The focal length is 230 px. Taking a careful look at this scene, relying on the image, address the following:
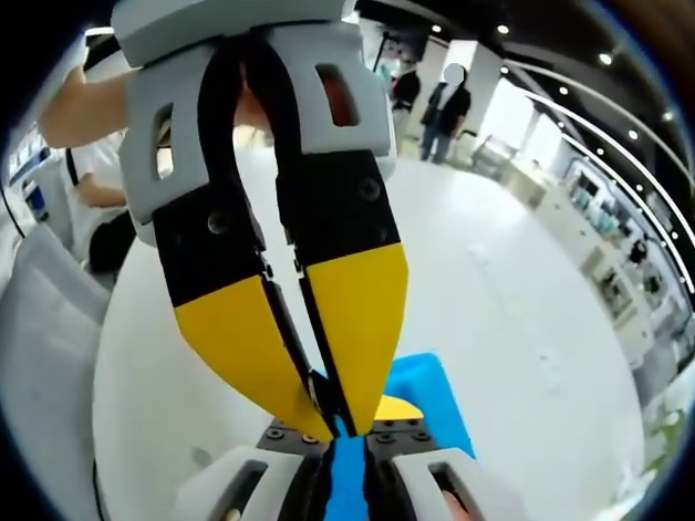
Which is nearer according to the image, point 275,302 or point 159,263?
point 275,302

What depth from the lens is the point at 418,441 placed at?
0.061 meters

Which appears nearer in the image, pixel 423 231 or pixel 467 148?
pixel 423 231

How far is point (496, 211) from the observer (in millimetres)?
598

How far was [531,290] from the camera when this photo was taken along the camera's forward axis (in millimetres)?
367

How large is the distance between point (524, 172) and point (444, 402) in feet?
9.505

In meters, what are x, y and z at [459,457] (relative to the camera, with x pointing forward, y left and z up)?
(0.046, -0.034, -0.059)

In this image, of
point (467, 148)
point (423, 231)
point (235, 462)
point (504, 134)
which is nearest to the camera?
point (235, 462)

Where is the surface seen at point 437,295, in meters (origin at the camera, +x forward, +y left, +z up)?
(0.304, -0.124, -0.048)

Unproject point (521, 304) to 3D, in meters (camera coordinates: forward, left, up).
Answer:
(0.329, -0.312, -0.073)

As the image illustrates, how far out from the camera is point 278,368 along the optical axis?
0.168ft

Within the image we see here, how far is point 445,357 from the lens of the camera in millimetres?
237

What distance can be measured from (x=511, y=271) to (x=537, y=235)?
1.209ft

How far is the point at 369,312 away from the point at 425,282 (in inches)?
11.23

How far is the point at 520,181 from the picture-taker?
2.040 metres

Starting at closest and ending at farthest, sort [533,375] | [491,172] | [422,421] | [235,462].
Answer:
[235,462]
[422,421]
[533,375]
[491,172]

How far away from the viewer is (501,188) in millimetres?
838

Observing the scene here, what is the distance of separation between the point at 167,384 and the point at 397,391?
228 mm

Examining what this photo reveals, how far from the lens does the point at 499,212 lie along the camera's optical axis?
60.0 cm

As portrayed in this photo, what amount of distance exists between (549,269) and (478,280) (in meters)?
0.337

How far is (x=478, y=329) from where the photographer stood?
27.6 cm

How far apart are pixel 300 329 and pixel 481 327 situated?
24.2cm

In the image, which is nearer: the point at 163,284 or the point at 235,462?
the point at 235,462
